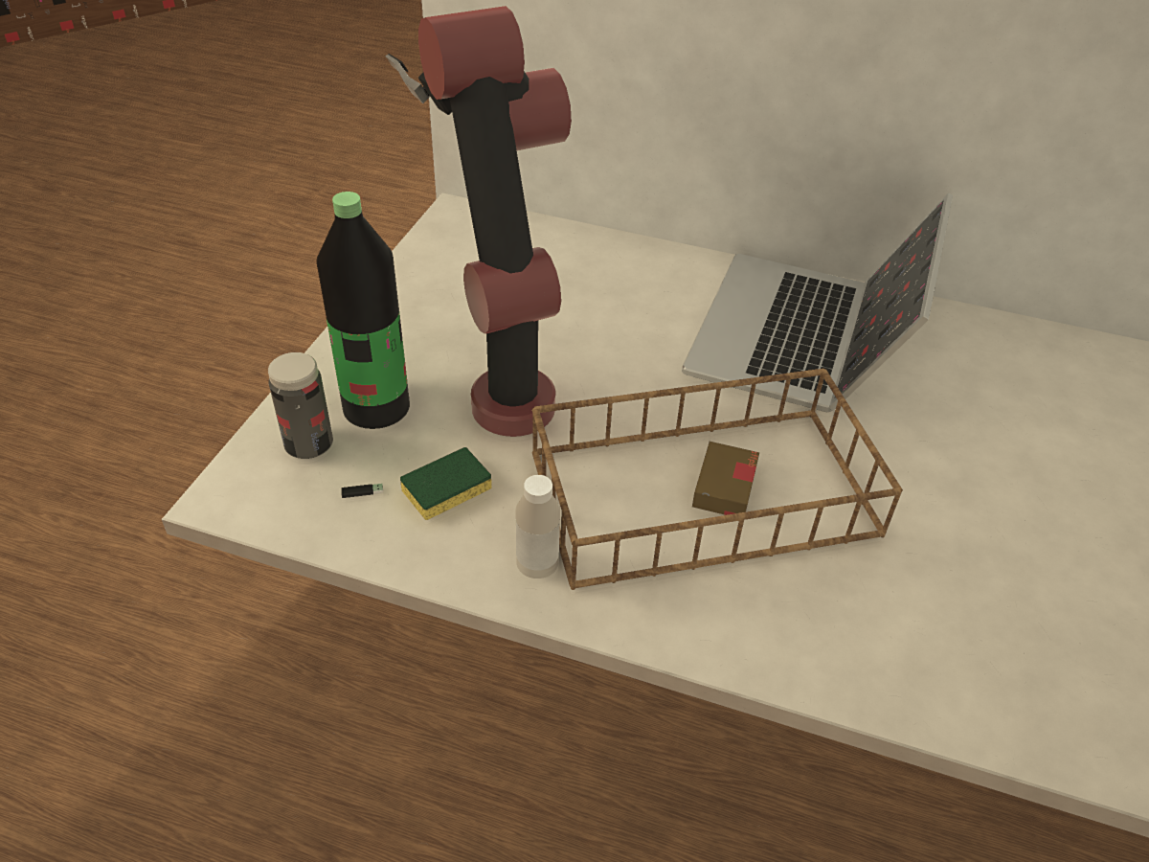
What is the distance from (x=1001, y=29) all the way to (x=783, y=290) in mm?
448

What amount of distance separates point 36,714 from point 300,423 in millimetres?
878

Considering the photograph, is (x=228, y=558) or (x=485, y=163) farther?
(x=228, y=558)

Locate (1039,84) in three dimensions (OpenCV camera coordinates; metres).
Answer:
(0.604, -0.450, 1.278)

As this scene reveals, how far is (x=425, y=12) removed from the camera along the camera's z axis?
149.1 centimetres

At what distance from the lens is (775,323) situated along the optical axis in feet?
4.731

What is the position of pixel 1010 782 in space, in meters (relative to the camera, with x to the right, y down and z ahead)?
(0.424, 0.342, 0.957)

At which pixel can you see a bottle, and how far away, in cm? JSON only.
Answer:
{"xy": [363, 318], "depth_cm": 115.1}

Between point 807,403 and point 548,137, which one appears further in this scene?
point 807,403

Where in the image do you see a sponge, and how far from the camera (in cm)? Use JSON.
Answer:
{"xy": [445, 483], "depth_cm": 117.4}

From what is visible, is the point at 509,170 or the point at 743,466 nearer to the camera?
the point at 509,170

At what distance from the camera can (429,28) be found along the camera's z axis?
3.402 feet

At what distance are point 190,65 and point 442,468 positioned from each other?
113.44 inches

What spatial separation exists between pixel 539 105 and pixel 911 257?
58.6 centimetres

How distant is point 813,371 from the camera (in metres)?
1.257

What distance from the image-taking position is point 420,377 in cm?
134.8

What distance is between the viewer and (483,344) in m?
1.405

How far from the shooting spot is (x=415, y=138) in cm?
312.5

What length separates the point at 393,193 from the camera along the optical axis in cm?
287.7
